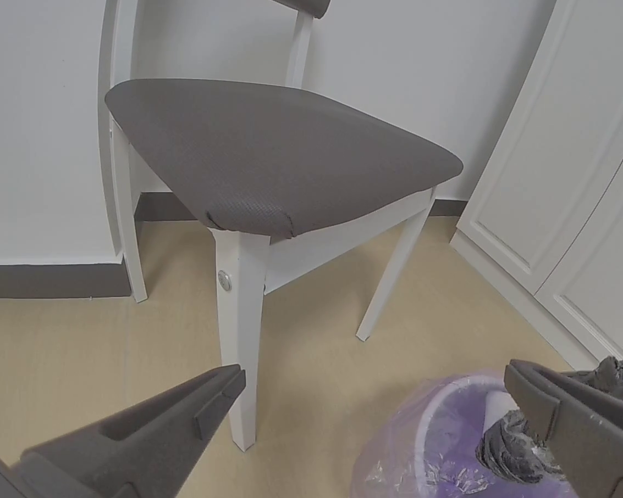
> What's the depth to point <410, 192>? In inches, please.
9.9
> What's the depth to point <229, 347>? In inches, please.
9.2
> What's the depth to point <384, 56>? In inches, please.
27.6
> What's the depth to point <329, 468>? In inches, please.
15.6
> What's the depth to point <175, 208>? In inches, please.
31.3
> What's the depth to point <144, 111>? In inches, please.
9.1
